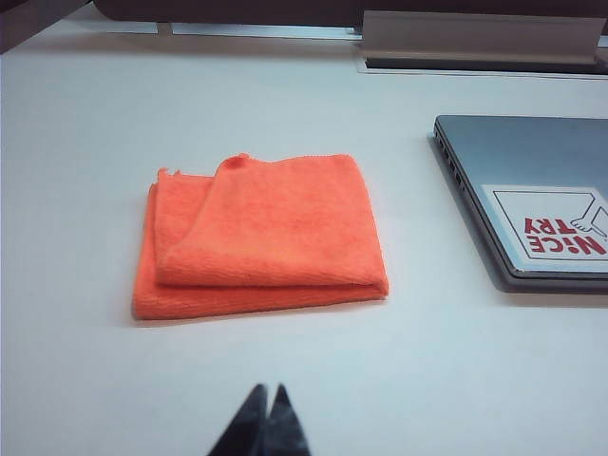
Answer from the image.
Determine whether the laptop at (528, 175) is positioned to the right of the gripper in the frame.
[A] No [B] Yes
B

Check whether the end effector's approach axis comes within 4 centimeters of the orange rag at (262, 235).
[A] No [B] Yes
A

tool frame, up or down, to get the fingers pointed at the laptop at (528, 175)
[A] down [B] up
A

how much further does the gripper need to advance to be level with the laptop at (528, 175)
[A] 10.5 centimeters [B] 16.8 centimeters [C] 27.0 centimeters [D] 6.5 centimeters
C

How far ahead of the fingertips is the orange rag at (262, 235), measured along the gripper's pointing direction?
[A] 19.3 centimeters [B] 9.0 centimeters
A

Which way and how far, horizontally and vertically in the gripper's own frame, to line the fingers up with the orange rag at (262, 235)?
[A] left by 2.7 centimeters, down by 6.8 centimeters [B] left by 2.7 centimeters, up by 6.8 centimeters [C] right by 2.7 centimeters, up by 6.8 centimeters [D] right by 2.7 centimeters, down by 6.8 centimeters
A

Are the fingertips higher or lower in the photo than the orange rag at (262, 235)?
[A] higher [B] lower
B

